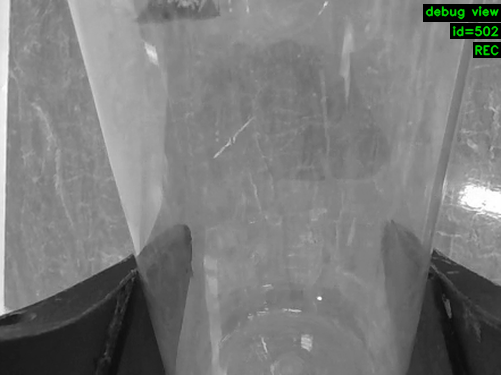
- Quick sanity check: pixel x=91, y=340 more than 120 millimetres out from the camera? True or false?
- False
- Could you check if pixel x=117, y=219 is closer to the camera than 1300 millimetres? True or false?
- True
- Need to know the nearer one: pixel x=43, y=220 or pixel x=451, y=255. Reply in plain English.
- Between pixel x=43, y=220 and pixel x=451, y=255, the one more in the foreground is pixel x=451, y=255.
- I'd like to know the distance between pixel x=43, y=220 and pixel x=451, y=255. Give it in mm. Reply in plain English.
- The distance separating pixel x=43, y=220 and pixel x=451, y=255 is roughly 554 millimetres.
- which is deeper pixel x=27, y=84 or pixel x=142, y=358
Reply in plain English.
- Seen from the camera, of pixel x=27, y=84 and pixel x=142, y=358 the further one is pixel x=27, y=84.
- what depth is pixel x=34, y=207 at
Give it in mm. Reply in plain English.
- The distance from the camera to pixel x=34, y=207 is 673 millimetres.
